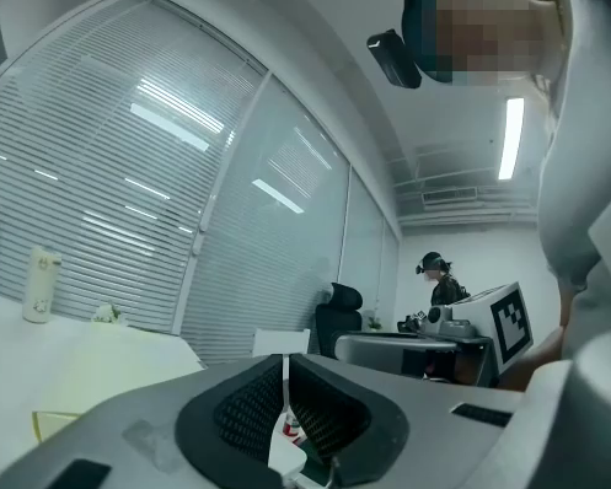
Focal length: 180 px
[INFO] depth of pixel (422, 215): 306.6 cm.
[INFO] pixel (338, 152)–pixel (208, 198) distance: 135.9 cm.
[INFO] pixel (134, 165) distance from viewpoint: 48.0 cm.
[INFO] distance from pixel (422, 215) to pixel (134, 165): 371.2 cm.
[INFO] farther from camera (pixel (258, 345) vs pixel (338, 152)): Pixel (338, 152).
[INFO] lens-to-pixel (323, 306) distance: 116.6 cm.
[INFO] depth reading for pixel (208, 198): 69.6 cm.
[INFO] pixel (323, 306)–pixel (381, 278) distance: 147.8 cm.
